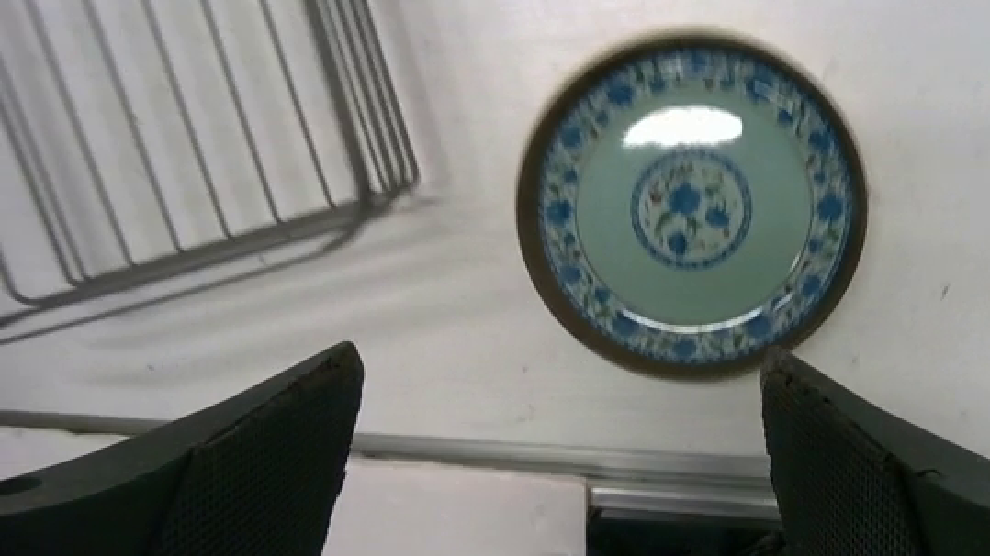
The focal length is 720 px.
Q1. Width of the teal plate please. A rough figure will do. Say it as you would aloud.
A1. one hundred fifty-one millimetres

Q2. Find the distance between the teal plate and the camera. A rough figure will do. Say it as you would aloud.
A2. three hundred twenty-four millimetres

